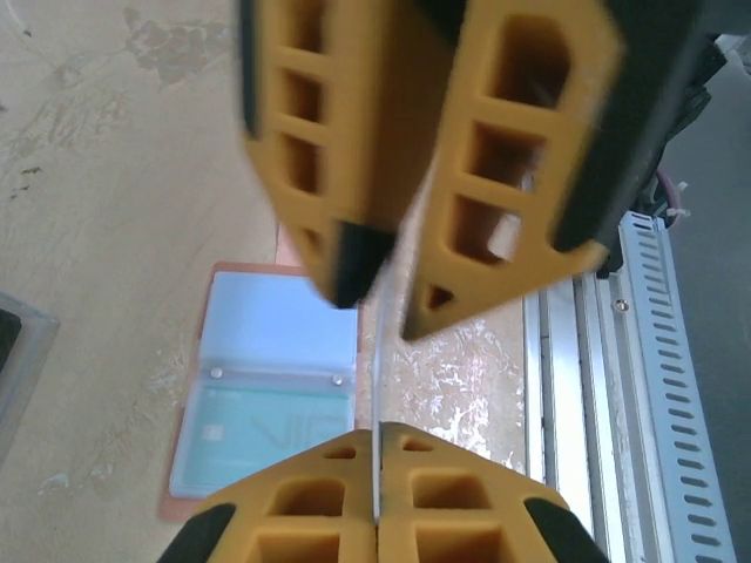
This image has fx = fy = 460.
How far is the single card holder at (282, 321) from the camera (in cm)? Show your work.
Physical span ≈ 10.0 cm
Edges: (192, 381), (355, 417)
Span in the image = √((355 − 192)² + (417 − 381)²) = 167 px
Distance from the camera = focal length × physical span ÷ span in the image = 460 × 10.0 ÷ 167 = 27.5 cm
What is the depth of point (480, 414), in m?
0.294
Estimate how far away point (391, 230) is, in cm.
10.1
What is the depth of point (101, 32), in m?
0.416
